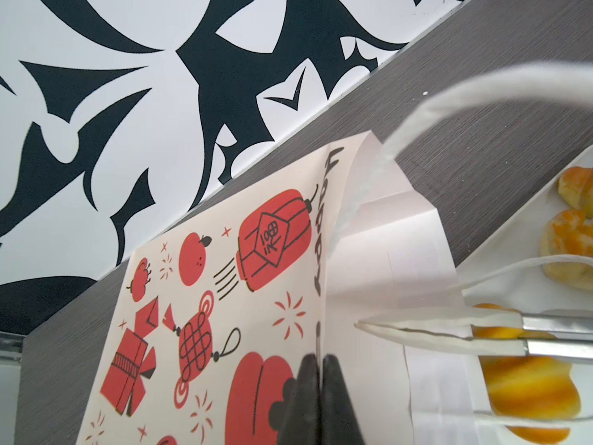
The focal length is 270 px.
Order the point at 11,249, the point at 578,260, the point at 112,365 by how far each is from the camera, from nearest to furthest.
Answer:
the point at 578,260 < the point at 112,365 < the point at 11,249

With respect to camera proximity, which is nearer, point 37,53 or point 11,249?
point 37,53

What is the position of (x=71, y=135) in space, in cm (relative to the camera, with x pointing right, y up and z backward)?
(-27.8, 10.1, -35.9)

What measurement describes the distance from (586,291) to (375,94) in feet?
1.186

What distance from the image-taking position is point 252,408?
12.4 centimetres

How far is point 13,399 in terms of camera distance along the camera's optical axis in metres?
0.461

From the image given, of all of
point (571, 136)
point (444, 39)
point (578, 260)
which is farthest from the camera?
point (444, 39)

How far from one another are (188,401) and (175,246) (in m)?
0.116

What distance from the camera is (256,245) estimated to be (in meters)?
0.169

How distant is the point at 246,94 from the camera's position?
425 millimetres

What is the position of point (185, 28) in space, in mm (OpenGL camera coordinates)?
(-137, 226, -345)

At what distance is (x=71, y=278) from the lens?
47.5 centimetres

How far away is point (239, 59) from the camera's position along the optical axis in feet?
1.286

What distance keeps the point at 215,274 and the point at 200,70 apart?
307mm

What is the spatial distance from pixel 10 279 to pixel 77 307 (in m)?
0.093

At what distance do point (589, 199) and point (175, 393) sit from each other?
1.233 ft

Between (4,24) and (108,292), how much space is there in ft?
1.048

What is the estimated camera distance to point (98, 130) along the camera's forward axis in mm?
369

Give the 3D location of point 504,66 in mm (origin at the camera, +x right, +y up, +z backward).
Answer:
(308, 216, -371)

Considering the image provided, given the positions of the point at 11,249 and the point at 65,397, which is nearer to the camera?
the point at 65,397

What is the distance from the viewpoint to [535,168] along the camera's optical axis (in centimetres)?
28.8

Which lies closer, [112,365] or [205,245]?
[205,245]

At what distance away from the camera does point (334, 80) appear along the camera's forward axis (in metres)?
0.479
